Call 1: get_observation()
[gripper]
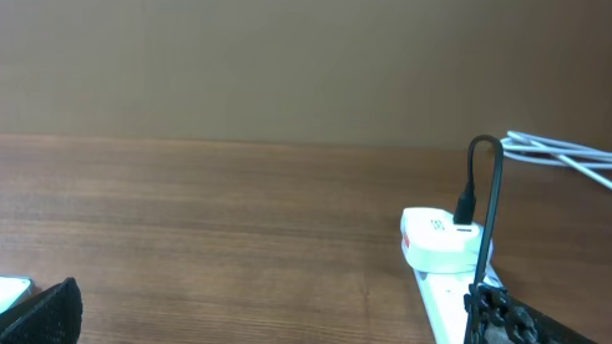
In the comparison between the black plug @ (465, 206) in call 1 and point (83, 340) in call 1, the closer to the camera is point (83, 340) in call 1.
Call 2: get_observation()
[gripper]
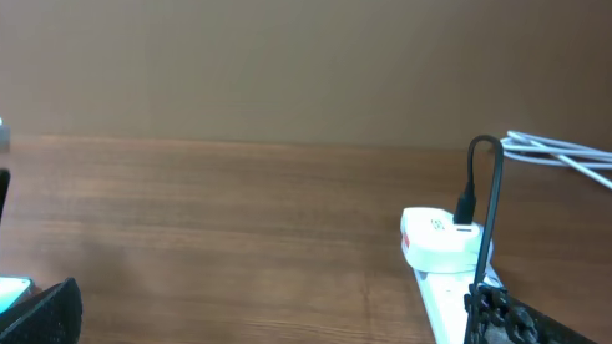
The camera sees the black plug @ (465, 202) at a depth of 36 cm.
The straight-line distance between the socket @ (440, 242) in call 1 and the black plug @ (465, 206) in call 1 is 4 cm.
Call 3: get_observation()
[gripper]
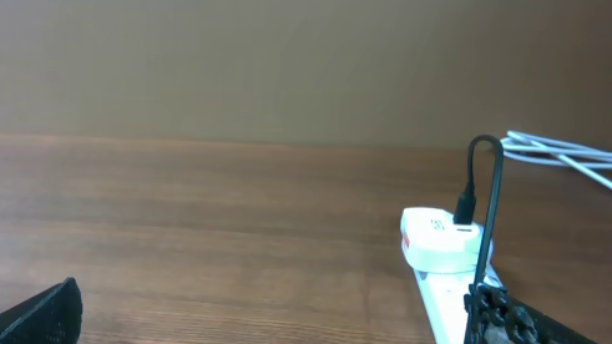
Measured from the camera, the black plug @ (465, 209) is 36 cm away.
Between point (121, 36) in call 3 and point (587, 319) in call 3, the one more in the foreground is point (587, 319) in call 3.
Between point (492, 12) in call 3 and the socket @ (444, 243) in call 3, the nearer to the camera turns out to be the socket @ (444, 243) in call 3.
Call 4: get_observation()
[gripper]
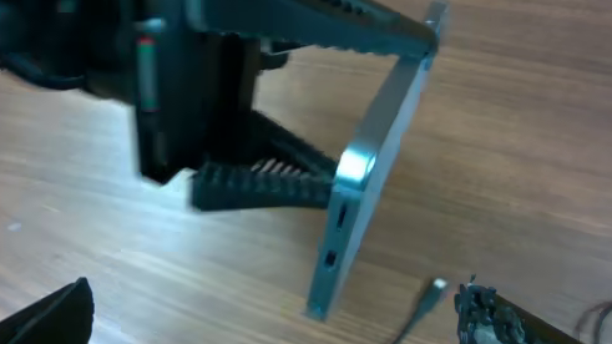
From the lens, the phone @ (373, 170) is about 10 cm away.
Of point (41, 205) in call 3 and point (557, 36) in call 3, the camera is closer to point (41, 205) in call 3.
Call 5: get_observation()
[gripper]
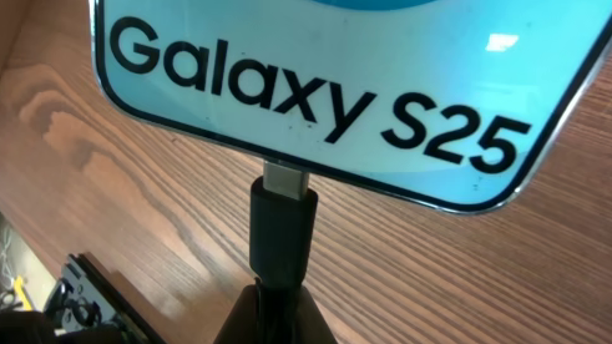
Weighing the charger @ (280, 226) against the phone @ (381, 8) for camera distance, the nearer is the phone.
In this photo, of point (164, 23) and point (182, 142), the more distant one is point (182, 142).
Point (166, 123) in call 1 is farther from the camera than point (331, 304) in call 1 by 28 cm.
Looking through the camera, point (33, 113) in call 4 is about 47 cm away.
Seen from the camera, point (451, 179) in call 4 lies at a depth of 39 cm.
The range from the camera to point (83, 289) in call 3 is 34 cm.
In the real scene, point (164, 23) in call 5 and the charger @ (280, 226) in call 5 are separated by 5 cm, point to point.
